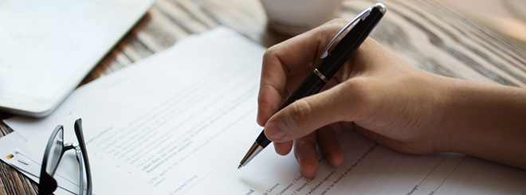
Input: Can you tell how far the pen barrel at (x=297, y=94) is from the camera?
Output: 13.3 inches.
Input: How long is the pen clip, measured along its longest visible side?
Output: 1.6 inches.
